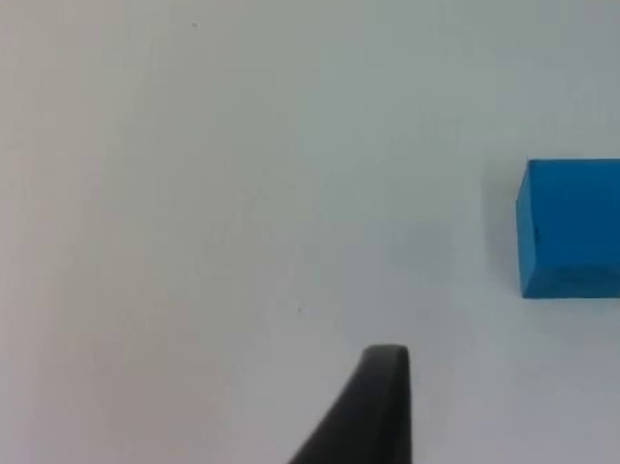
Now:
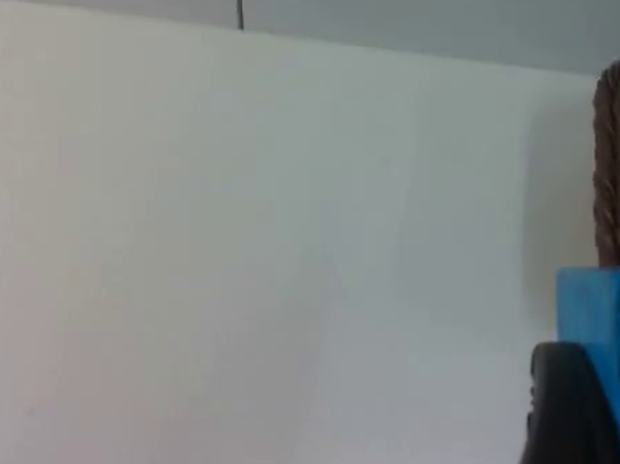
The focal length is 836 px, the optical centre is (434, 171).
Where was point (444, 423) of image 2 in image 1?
[544, 27]
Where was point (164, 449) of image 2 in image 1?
[312, 50]
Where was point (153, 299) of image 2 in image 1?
out of view
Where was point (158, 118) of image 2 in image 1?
out of view
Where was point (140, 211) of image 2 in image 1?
out of view
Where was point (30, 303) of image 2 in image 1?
out of view
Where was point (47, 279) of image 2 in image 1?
out of view
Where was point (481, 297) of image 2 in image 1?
out of view
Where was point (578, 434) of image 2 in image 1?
on the gripper
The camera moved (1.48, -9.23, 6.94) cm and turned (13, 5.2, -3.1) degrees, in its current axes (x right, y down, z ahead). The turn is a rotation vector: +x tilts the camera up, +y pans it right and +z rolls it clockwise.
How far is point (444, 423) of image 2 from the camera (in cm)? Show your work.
Match in image 1: (544, 27)
Lens distortion: small
Without the rotation = (544, 27) rotated by (-13, -5.2, 3.1) degrees = (469, 223)
Parallax in y = 223 - 423 = -200 px
Pixels from centre = 223 - 171 = 52 px
Depth = (focal length * move down - pixels from centre * move ahead) / parallax = (836 * (-9.23) - 52 * 6.94) / (-200) = (-7716.28 - 360.88) / (-200) = -8077.16 / (-200) = 40.4 cm
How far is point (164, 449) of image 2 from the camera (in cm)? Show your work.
Match in image 1: (312, 50)
Lens distortion: small
Without the rotation = (312, 50) rotated by (-13, -5.2, 3.1) degrees = (236, 232)
Parallax in y = 232 - 449 = -217 px
Pixels from centre = 232 - 171 = 61 px
Depth = (focal length * move down - pixels from centre * move ahead) / parallax = (836 * (-9.23) - 61 * 6.94) / (-217) = (-7716.28 - 423.34) / (-217) = -8139.62 / (-217) = 37.5 cm
